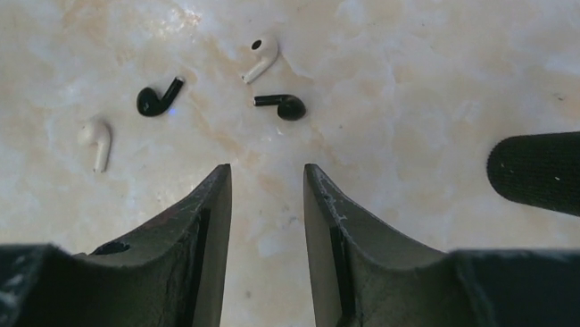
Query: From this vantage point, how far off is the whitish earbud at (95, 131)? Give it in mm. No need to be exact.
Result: 226 mm.
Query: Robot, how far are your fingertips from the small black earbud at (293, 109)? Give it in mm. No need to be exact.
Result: 83 mm.
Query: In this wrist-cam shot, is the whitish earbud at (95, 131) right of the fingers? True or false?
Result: False.
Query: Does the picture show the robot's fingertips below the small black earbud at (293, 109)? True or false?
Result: True.
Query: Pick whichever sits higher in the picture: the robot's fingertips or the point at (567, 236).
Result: The robot's fingertips.
